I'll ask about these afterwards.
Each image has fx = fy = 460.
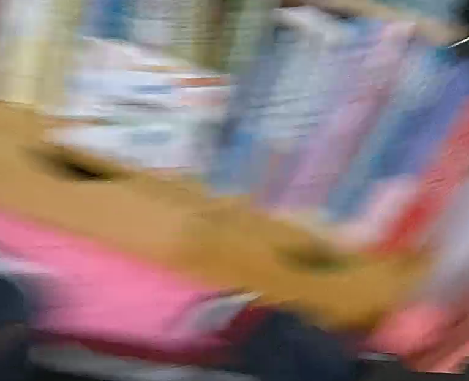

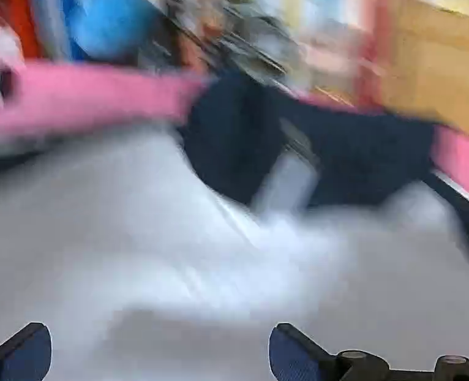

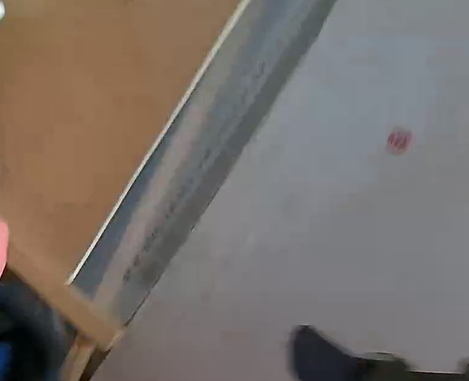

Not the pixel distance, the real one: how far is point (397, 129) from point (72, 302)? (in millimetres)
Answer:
I'd say 195 millimetres.
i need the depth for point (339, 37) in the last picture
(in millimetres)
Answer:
I'd estimate 234 millimetres.
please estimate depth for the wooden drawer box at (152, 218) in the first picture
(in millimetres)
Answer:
I'd say 377 millimetres.
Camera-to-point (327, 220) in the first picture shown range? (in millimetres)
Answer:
430 millimetres.
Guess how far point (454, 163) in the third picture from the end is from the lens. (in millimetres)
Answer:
Estimated at 439 millimetres.
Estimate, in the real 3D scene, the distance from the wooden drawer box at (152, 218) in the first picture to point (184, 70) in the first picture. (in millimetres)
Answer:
Somewhere around 124 millimetres.
